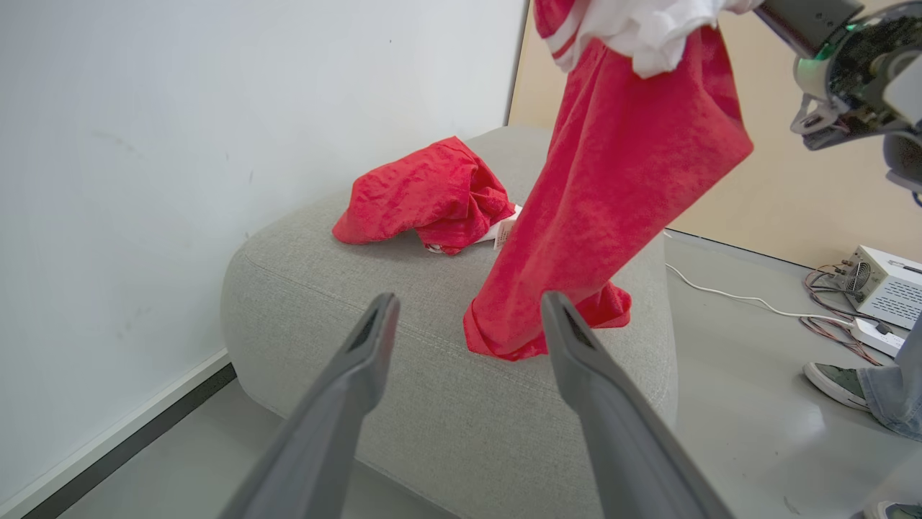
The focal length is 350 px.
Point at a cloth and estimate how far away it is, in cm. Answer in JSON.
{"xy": [433, 193], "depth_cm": 37.3}
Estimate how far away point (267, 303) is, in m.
0.41
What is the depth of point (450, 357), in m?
0.34
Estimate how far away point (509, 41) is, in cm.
133.7
